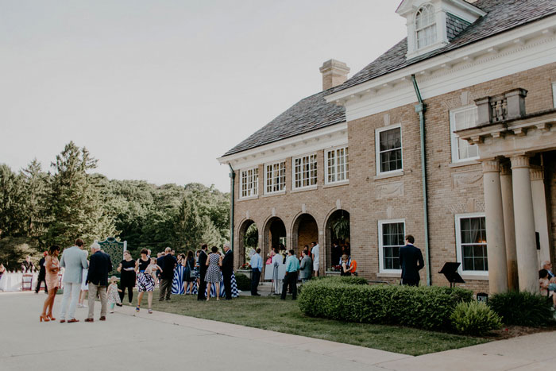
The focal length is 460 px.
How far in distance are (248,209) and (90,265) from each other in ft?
50.5

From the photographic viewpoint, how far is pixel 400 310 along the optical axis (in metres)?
9.95

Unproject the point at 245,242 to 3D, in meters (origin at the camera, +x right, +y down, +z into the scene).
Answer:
(-1.91, 3.39, 27.41)

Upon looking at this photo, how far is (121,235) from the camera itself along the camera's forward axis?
6400 centimetres

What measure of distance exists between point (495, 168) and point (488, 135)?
86 centimetres

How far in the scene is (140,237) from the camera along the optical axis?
6081cm

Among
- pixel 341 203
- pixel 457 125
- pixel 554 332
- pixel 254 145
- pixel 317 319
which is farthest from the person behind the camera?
pixel 254 145

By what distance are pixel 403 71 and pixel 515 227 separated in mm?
6915

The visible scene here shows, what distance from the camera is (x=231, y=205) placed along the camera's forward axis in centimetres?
2812

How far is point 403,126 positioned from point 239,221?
43.9 feet

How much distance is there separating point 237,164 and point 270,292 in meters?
10.2

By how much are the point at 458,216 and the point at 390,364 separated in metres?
9.05

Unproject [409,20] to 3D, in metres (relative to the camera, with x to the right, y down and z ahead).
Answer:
(4.86, -6.10, 17.08)

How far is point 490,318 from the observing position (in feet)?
29.1

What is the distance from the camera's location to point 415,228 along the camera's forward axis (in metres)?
15.6

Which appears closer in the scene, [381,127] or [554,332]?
[554,332]

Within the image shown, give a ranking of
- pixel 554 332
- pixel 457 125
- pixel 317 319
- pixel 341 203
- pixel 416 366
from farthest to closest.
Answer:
pixel 341 203
pixel 457 125
pixel 317 319
pixel 554 332
pixel 416 366

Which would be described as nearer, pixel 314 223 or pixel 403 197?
pixel 403 197

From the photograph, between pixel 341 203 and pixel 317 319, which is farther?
pixel 341 203

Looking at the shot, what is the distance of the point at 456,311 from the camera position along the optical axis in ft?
29.8

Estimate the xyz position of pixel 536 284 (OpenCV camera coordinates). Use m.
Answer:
(5.80, 2.23, 10.37)

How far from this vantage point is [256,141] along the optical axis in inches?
1053

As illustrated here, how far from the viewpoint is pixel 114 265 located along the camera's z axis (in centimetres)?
2048
